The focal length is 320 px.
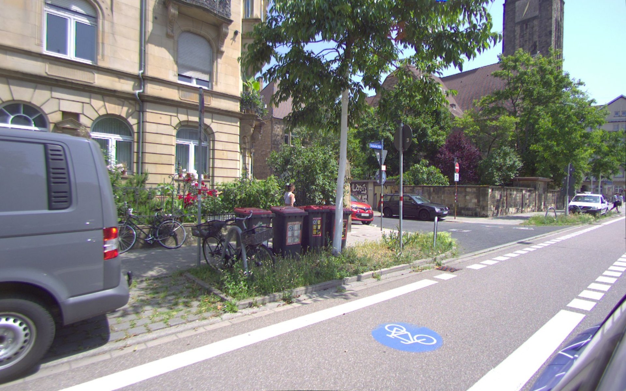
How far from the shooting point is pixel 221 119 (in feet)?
47.4

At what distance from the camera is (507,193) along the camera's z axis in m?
21.0

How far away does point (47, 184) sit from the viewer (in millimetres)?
2708

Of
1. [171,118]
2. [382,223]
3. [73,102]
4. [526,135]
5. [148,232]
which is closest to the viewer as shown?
[148,232]

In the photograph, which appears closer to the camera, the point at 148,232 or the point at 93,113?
the point at 148,232

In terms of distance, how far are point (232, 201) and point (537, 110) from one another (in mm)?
35178

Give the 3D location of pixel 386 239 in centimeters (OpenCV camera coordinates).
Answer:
(215, 126, 892)

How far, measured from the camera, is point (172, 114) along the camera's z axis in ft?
43.1

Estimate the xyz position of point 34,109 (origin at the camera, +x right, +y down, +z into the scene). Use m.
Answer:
(-9.00, -2.59, 10.62)

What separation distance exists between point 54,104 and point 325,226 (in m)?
10.3

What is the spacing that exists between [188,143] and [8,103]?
5.71 meters

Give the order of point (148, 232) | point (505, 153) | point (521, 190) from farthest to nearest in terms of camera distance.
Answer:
point (505, 153) > point (521, 190) > point (148, 232)

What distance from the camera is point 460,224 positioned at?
51.5ft

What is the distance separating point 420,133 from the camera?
26.9m

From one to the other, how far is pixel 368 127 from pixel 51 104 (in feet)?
79.6

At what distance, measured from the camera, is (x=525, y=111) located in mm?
27527

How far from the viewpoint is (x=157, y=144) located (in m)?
12.8

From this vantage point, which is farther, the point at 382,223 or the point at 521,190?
the point at 521,190

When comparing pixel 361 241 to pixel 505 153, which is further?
pixel 505 153

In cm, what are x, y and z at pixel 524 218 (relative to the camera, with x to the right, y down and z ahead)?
(1193, 144, 1794)

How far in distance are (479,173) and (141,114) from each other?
85.9 feet

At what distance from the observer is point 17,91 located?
1021 centimetres

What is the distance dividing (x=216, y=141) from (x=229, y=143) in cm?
57
